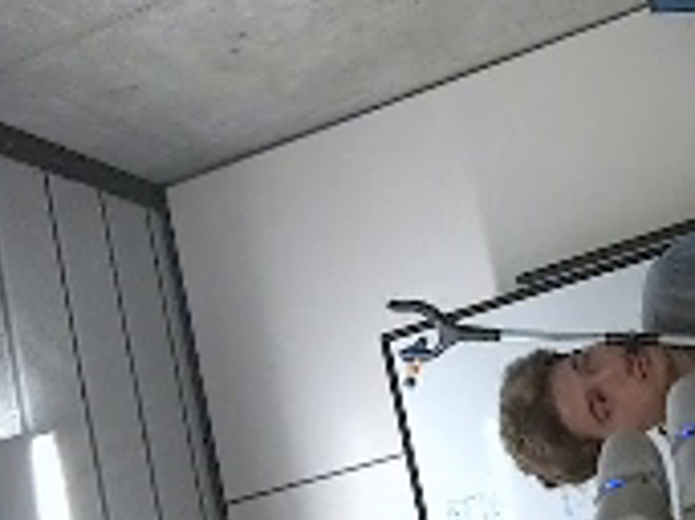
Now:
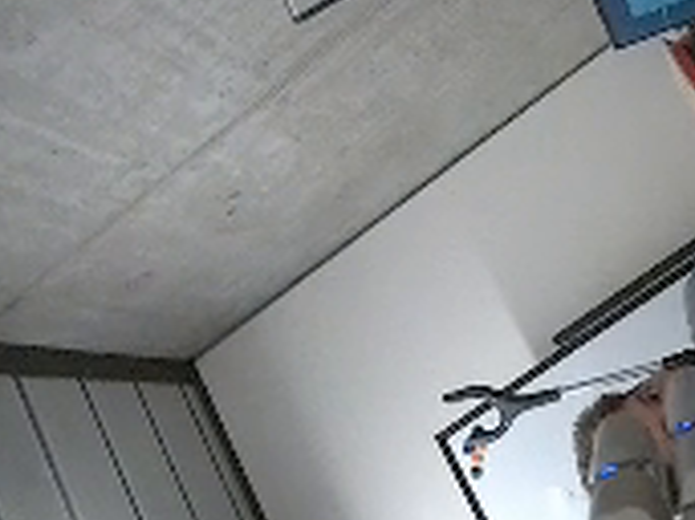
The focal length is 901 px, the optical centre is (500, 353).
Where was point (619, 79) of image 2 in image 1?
[648, 43]
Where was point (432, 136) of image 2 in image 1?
[454, 40]
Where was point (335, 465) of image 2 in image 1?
[279, 333]
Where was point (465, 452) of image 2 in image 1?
[403, 361]
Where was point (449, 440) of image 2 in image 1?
[390, 345]
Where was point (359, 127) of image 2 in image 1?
[381, 9]
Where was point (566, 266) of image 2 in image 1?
[552, 210]
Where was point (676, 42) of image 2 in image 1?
out of view
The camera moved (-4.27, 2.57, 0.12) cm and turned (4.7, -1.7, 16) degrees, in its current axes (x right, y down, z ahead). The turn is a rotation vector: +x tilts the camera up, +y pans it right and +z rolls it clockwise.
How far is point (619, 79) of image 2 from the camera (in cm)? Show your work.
In image 1: (648, 43)
Lens distortion: small, but non-square pixels can throw off triangulation
Estimated depth ≈ 240.4 cm
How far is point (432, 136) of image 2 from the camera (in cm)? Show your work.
In image 1: (454, 40)
Lens distortion: small, but non-square pixels can throw off triangulation
Estimated depth ≈ 231.0 cm
